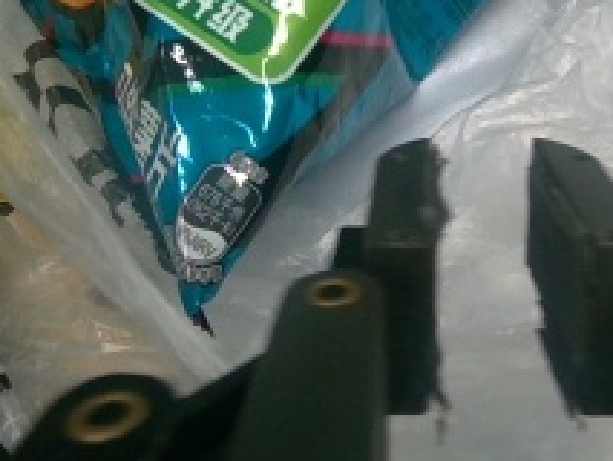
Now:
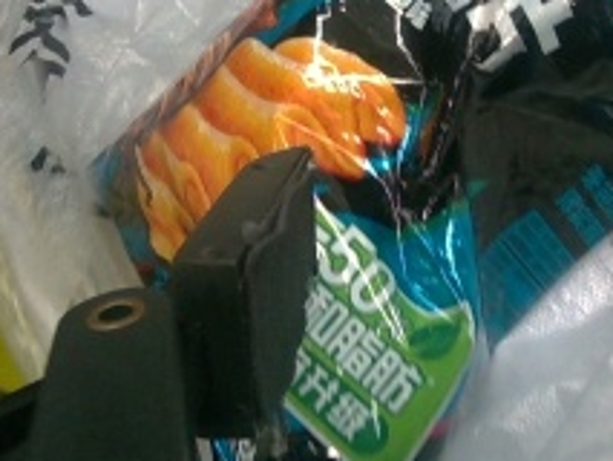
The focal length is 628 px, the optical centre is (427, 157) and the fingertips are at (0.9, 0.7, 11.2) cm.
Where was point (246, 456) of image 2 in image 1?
[131, 93]
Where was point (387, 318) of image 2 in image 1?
out of view
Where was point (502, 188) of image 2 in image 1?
out of view
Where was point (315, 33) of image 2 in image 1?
out of view
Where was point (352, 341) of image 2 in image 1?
out of view
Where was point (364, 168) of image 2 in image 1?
out of view
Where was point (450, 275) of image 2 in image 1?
out of view
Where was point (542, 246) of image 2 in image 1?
out of view
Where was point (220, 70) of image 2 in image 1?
out of view
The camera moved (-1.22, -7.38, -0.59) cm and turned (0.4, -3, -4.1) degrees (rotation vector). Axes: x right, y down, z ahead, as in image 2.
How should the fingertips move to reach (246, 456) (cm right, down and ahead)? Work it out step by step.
Match in image 1: (131, 93)
Lens distortion: small
Corrected for the turn = (131, 93) rotated by (-0.4, 3, 4.1) degrees = (175, 79)
Disparity in y = 79 − 456 = -377 px
Pixels from centre = 79 − 157 = -78 px
Depth = (focal length × move down − pixels from centre × move ahead) ÷ disparity = (628 × (-7.38) − (-78) × (-0.59)) ÷ (-377) = (-4634.64 − 46.02) ÷ (-377) = -4680.66 ÷ (-377) = 12.4 cm
Right of the camera = (x − centre x) × depth ÷ focal length = (246 − 427) × 12.4 ÷ 628 = -3.6 cm
Down from the camera = (y − centre y) × depth ÷ focal length = (456 − 157) × 12.4 ÷ 628 = 5.9 cm
Offset = (right, down, depth) − fingertips = (-3.6, 5.9, 12.4) − (0.9, 0.7, 11.2) = (-4.5, 5.2, 1.2) cm
If I closed now, would that point be between the fingertips? no
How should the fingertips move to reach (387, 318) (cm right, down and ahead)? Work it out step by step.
Match in image 1: out of view, so can't triangulate
Estimated depth ≈ 12.1 cm
Right of the camera = (x − centre x) × depth ÷ focal length = (387 − 427) × 12.1 ÷ 628 = -0.8 cm
Down from the camera = (y − centre y) × depth ÷ focal length = (318 − 157) × 12.1 ÷ 628 = 3.1 cm
Offset = (right, down, depth) − fingertips = (-0.8, 3.1, 12.1) − (0.9, 0.7, 11.2) = (-1.7, 2.4, 0.9) cm
If I closed now, would that point be between the fingertips? no
